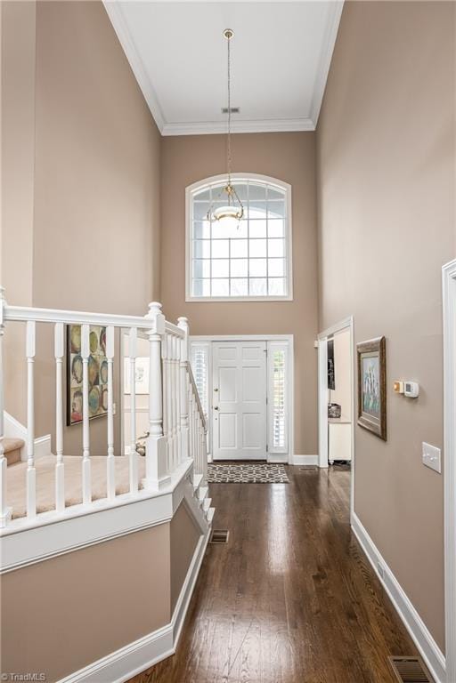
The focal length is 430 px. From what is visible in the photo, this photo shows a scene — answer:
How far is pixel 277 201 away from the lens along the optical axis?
714 centimetres

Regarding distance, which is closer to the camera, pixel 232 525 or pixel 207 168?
pixel 232 525

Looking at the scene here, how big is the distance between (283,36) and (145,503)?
5485mm

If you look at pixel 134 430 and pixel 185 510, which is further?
pixel 185 510

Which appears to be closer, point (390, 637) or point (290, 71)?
point (390, 637)

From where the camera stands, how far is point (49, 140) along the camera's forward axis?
331cm

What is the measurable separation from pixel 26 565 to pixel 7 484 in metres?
0.56

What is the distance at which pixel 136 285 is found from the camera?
566cm

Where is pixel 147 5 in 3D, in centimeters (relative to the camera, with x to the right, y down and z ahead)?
(-88, -367, 473)

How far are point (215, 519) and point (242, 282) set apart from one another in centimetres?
392

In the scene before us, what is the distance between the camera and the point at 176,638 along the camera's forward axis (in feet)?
8.03

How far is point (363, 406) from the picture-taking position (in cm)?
386

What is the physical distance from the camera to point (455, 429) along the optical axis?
2.01 m

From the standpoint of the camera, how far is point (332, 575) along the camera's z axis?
325 cm

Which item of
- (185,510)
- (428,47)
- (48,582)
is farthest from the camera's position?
(185,510)

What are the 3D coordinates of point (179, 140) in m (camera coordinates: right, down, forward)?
(-0.80, -3.31, 7.11)

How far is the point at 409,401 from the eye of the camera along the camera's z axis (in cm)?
268

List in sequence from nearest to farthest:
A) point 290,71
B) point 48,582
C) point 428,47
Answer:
point 48,582 → point 428,47 → point 290,71

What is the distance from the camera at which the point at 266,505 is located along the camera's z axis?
16.0 ft

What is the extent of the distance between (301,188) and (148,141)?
2.48 metres

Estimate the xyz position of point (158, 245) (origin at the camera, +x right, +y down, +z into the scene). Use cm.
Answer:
(-111, -154, 689)

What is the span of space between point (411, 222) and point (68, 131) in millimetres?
2849

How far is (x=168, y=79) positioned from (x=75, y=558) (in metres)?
6.08
